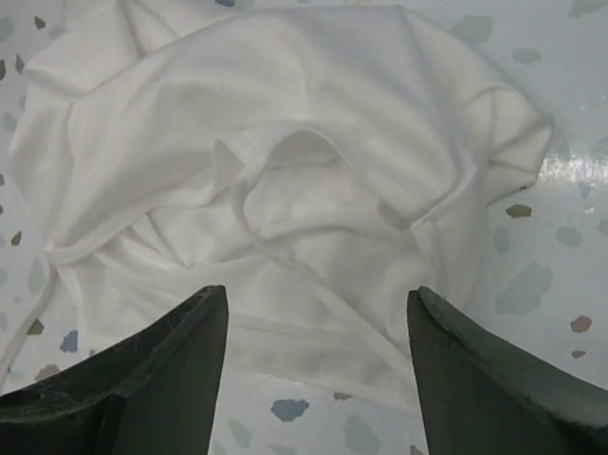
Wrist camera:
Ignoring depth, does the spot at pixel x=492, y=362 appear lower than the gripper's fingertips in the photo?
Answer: yes
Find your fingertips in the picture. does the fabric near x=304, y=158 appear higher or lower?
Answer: higher
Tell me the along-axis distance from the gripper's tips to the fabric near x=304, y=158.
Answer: 9.8 centimeters
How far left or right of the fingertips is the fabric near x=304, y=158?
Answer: left by 0.6 centimeters
